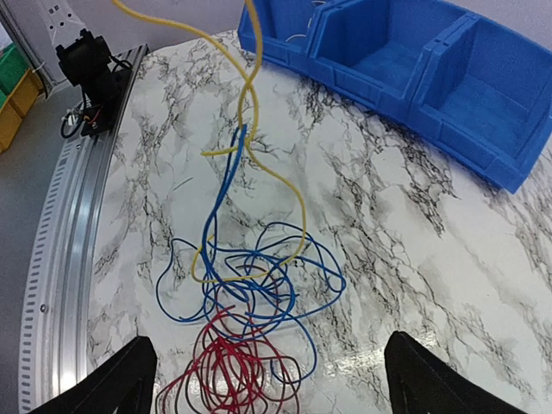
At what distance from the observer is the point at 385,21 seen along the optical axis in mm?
418

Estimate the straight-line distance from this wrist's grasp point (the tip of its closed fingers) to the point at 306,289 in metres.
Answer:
0.17

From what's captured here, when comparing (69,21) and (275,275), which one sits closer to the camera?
(275,275)

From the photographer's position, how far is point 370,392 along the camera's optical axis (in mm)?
201

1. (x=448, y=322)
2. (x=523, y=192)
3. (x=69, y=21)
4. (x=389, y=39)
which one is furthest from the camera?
(x=389, y=39)

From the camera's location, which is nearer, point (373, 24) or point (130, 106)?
point (373, 24)

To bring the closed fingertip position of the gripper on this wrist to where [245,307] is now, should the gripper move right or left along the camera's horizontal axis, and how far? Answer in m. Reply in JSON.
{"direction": "left", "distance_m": 0.022}

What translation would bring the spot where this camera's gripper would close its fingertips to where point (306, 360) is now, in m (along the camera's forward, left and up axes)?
(0.132, -0.030, -0.078)

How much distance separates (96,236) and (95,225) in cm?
1.8

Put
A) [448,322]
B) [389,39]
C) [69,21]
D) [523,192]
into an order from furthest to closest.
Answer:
[389,39] → [69,21] → [523,192] → [448,322]

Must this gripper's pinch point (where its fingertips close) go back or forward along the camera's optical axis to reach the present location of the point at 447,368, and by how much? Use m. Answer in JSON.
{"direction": "back", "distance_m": 0.029}

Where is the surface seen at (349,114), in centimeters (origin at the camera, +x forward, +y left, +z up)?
(37.1, -10.7, 12.0)

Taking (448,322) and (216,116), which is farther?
(216,116)

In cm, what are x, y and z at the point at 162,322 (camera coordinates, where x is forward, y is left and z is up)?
(25.9, 10.2, -11.3)

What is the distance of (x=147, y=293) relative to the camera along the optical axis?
0.28 m

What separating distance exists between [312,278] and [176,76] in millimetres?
434

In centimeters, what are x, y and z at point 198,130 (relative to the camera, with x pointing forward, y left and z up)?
(39.5, 9.7, 10.2)

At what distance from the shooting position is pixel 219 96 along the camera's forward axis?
1.422 ft

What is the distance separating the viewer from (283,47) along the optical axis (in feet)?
1.26

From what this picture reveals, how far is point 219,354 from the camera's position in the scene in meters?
0.24

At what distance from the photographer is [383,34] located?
43.3 cm

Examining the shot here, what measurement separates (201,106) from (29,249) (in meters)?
0.34

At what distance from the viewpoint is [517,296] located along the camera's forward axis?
21.4 cm

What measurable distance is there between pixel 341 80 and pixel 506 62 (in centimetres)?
27.9

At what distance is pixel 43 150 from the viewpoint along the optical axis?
1.503 feet

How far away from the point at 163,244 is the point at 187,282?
55mm

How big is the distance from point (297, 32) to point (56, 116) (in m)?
0.54
